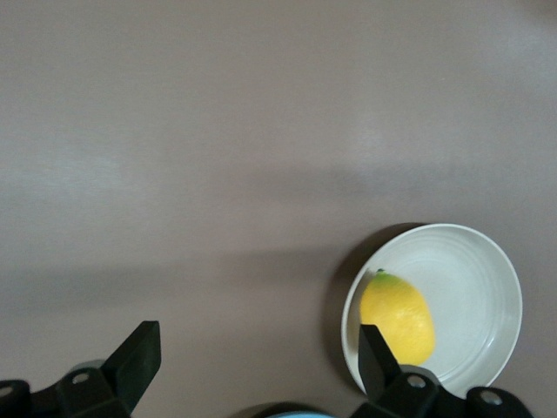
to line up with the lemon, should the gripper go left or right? right
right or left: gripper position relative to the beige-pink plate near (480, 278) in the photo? left
